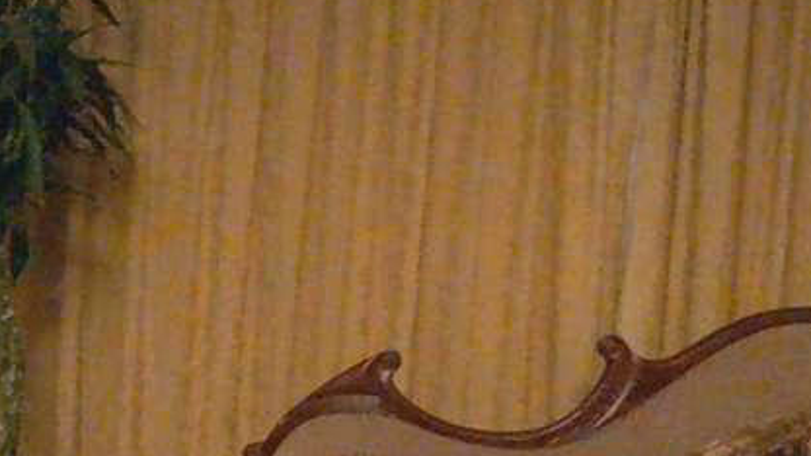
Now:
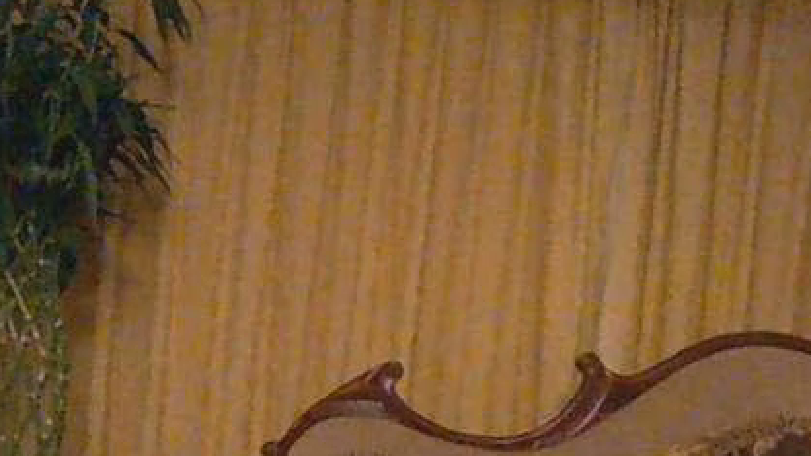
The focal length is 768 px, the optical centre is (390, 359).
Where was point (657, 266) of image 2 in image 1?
[684, 236]
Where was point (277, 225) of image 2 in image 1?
[260, 200]
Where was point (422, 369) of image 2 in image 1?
[423, 358]
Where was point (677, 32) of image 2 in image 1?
out of view
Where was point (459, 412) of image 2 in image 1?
[465, 405]
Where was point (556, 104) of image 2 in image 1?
[568, 57]
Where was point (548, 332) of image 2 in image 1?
[563, 312]
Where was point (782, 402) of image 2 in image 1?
out of view
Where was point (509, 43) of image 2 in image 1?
out of view
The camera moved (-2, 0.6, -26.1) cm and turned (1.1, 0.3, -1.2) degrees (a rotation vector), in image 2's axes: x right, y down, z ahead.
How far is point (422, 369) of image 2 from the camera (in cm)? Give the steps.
Same point in image 1: (423, 358)
Lens distortion: small
Corrected for the turn = (423, 358) rotated by (-1.1, -0.3, 1.2) degrees = (419, 373)
Disparity in y = 373 - 369 = 4 px, too small to triangulate
Depth by eye: about 267.4 cm
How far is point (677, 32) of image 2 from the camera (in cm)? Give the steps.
Same point in image 1: out of view, so can't triangulate
Depth by eye: about 260.7 cm
